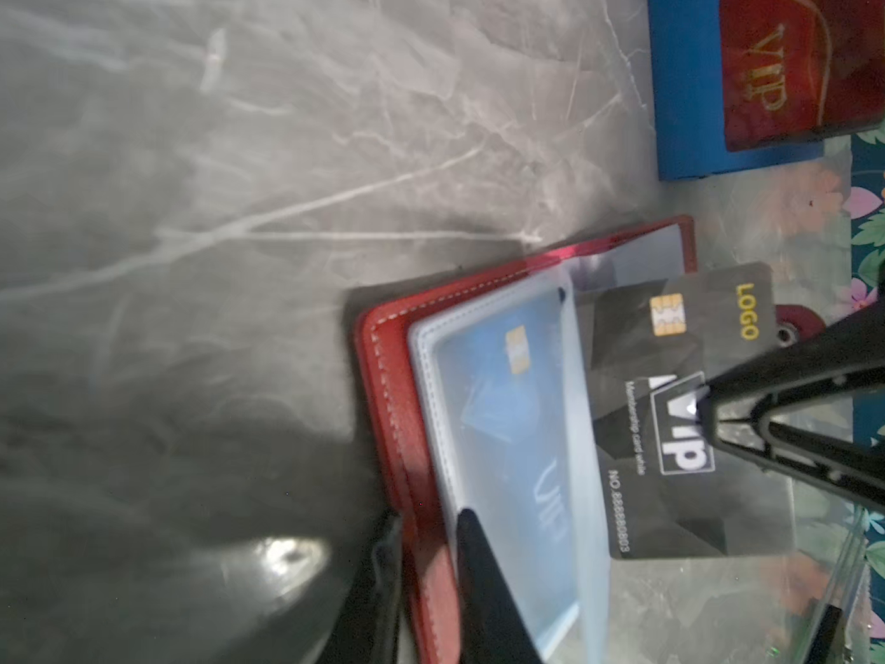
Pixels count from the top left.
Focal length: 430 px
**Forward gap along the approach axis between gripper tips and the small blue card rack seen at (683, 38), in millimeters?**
Approx. 128 millimeters.

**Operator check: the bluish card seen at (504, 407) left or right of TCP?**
Going by the photo, right.

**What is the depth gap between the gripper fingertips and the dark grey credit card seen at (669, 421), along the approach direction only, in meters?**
About 0.035 meters.

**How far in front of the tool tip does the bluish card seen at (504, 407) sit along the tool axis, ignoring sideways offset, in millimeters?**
22 millimeters in the pointing direction.

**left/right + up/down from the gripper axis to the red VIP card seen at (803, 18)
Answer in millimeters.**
You'd move 135 millimeters right and 101 millimeters up.

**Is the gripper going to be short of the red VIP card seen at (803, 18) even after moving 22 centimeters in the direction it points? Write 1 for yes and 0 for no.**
0

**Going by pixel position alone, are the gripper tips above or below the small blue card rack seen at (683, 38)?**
The gripper tips appear below the small blue card rack seen at (683, 38) in the picture.

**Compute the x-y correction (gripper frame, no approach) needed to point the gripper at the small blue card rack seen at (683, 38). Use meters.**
It's 0.097 meters right and 0.095 meters up.

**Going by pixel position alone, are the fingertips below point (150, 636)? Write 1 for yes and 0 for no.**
0.

